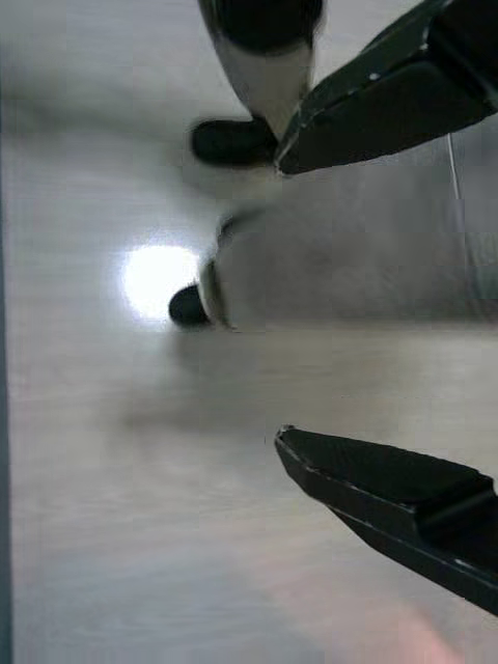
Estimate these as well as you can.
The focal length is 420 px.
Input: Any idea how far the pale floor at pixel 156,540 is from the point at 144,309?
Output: about 33.5 cm
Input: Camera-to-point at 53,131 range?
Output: about 58.3 cm
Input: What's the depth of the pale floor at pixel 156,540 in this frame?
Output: about 61.4 cm
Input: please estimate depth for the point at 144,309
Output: about 60.1 cm
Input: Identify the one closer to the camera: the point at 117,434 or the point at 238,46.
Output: the point at 238,46
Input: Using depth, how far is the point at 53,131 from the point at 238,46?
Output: about 35.9 cm
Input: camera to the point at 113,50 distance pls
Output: about 59.0 cm
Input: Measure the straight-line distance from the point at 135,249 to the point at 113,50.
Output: about 28.0 cm
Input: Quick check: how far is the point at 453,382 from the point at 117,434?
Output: about 53.6 cm
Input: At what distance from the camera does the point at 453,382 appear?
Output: about 69.3 cm
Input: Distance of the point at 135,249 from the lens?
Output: about 60.1 cm
